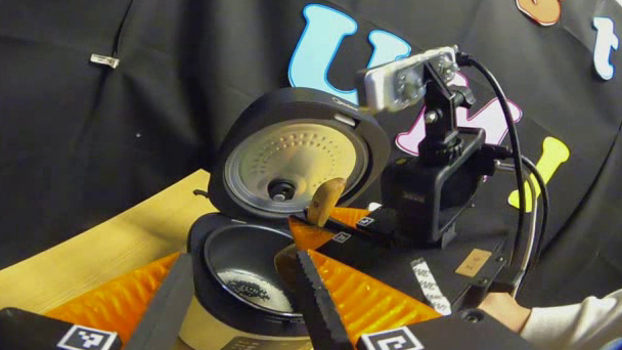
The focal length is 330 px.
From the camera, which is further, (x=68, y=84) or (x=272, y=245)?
(x=68, y=84)

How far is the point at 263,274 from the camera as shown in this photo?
52.7 cm

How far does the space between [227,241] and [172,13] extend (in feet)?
2.619

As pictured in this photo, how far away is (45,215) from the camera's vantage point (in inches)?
31.80

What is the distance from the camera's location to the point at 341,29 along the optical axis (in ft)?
2.811

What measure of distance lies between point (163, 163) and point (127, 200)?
213 millimetres

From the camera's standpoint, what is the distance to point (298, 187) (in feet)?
1.630

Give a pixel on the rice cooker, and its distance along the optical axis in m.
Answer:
[248,307], 0.326 m

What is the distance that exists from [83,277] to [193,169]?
64.0 centimetres

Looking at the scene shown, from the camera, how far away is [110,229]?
51.7cm

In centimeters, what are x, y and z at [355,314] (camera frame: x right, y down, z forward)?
(1.7, 5.5, 10.3)

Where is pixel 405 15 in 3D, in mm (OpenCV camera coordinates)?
(298, -504, 839)

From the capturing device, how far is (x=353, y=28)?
0.855m

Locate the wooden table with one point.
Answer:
[84, 261]

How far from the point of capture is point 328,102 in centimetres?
38.0

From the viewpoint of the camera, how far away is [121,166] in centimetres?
96.1

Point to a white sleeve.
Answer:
[600,326]

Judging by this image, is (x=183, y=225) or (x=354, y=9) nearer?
(x=183, y=225)

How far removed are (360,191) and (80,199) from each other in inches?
36.20

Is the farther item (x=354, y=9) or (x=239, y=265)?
(x=354, y=9)
